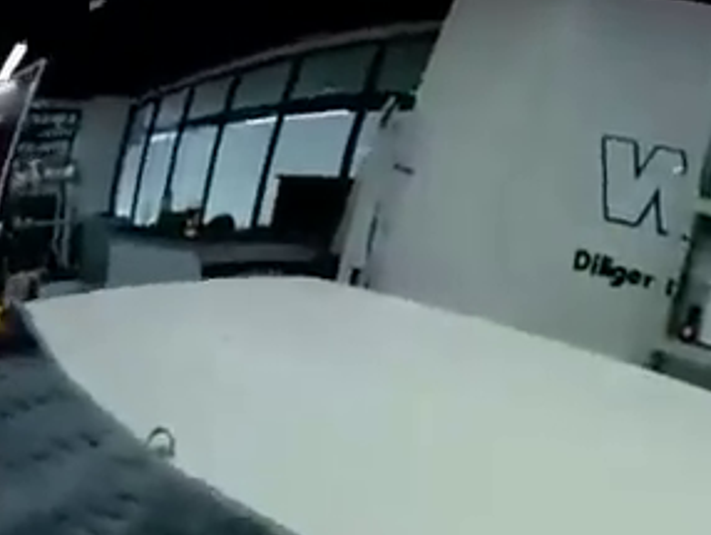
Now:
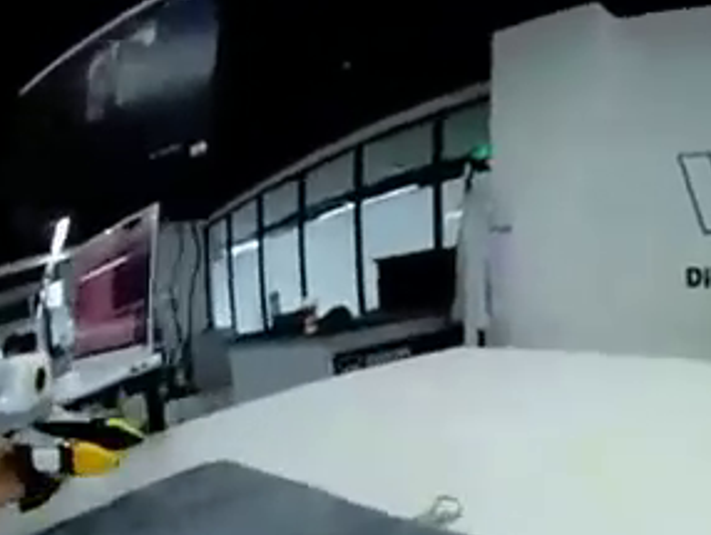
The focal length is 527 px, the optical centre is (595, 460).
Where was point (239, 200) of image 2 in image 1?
[173, 86]
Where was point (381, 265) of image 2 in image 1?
[283, 182]
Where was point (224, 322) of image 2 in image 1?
[124, 210]
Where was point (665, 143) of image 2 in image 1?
[594, 122]
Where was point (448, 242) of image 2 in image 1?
[352, 173]
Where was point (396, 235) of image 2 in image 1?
[306, 155]
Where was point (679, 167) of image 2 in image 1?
[600, 148]
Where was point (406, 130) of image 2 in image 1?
[349, 51]
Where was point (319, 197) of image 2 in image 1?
[247, 102]
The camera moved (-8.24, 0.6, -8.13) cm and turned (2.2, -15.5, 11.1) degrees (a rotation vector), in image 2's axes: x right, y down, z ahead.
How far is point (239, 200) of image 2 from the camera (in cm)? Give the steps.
Same point in image 1: (173, 86)
Lens distortion: too large to triangulate
Depth ≈ 469.2 cm
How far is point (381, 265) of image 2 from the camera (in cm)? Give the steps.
Same point in image 1: (283, 182)
Lens distortion: too large to triangulate
Depth ≈ 392.8 cm
